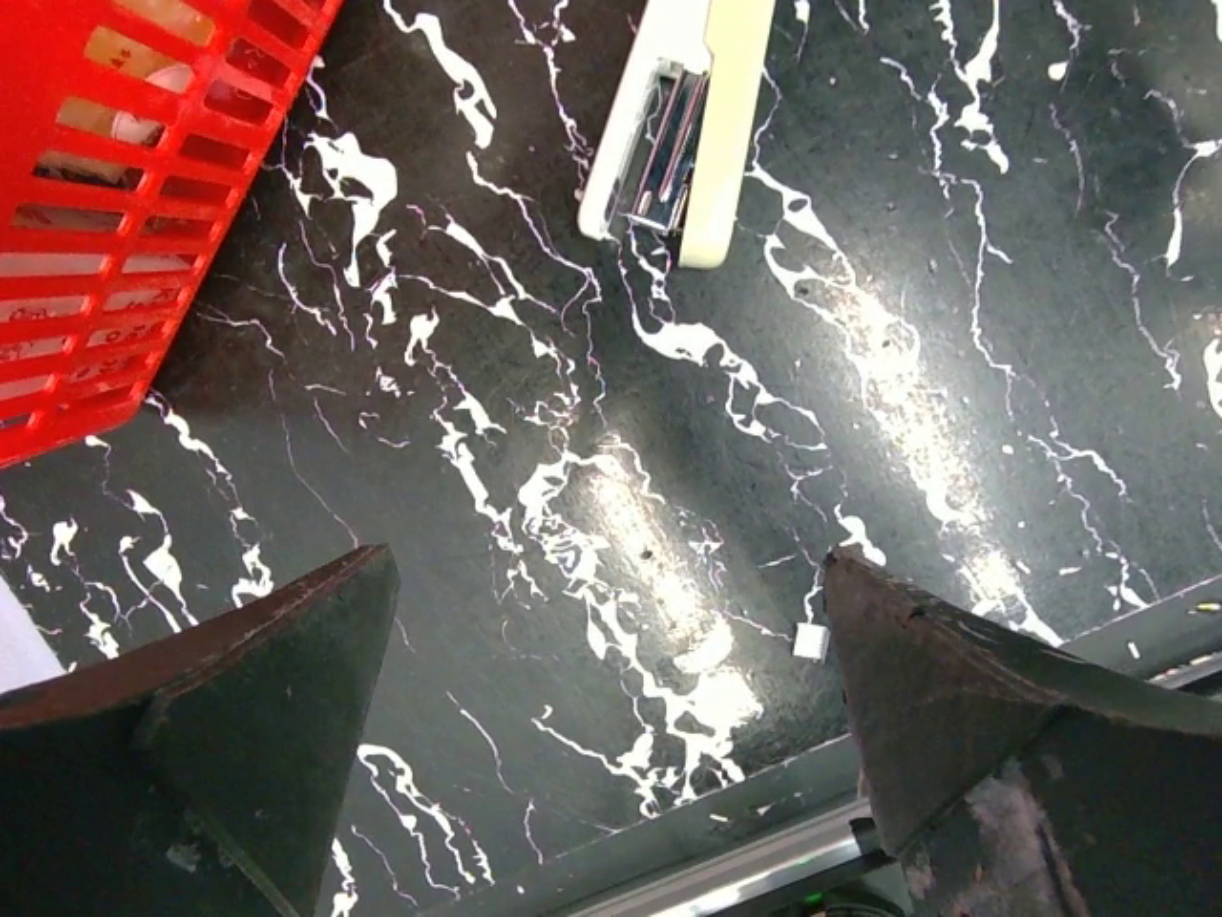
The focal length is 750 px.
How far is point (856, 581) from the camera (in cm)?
13.0
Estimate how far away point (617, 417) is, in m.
0.293
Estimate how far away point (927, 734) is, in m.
0.100
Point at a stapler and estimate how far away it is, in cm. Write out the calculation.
Position in the image: (676, 138)
Edges: (612, 110), (749, 137)
Size in pixels = √((749 - 612)² + (137 - 110)²) = 140 px
Physical size ≈ 4.6 cm
Depth = focal length · physical size / size in pixels = 750 · 4.6 / 140 = 24.6 cm
